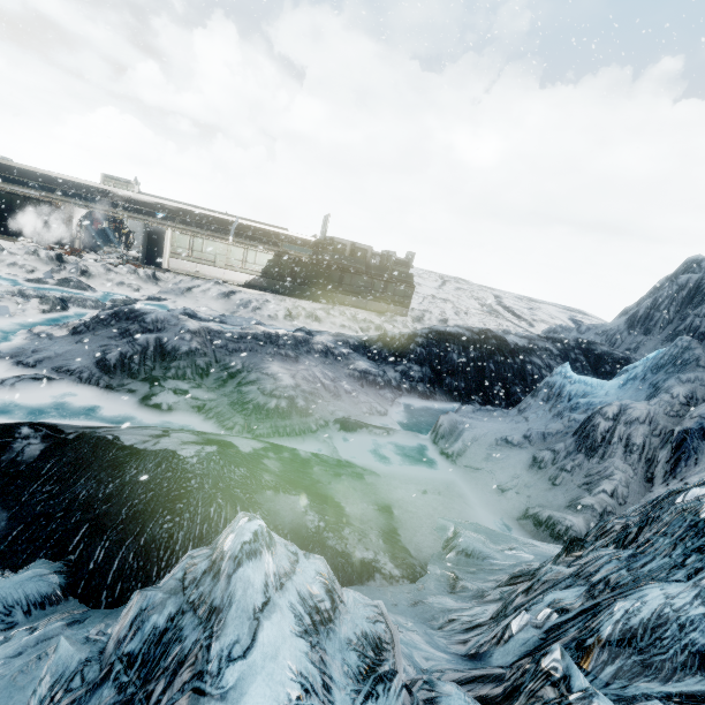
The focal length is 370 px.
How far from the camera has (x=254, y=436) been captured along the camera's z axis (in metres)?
8.99

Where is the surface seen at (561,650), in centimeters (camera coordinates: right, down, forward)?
(106, 151, 187)

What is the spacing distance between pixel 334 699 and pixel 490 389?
1656 centimetres

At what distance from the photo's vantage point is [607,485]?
7.67m

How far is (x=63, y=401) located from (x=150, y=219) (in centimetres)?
2016

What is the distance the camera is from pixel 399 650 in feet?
7.82

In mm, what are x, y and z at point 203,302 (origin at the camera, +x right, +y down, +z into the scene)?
(-8809, -2966, 21755)

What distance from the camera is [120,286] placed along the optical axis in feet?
68.2

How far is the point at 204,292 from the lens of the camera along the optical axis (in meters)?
22.7

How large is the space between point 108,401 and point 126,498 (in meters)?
5.07

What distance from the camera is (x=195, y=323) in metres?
12.8

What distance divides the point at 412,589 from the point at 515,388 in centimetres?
1366

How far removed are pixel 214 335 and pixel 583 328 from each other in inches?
1235

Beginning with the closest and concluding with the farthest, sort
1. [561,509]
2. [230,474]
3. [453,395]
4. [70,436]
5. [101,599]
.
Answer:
[101,599]
[230,474]
[70,436]
[561,509]
[453,395]

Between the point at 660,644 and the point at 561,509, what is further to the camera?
the point at 561,509

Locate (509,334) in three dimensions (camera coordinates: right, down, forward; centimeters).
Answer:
(952, -109, 2234)

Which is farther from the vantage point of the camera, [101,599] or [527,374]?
[527,374]

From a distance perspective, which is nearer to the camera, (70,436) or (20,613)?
(20,613)

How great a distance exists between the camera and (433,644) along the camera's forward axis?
353 cm

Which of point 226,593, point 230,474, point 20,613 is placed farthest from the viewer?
point 230,474

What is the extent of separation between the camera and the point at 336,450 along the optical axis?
934 centimetres

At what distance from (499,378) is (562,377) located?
567 centimetres

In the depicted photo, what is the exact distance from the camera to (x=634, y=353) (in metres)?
26.5
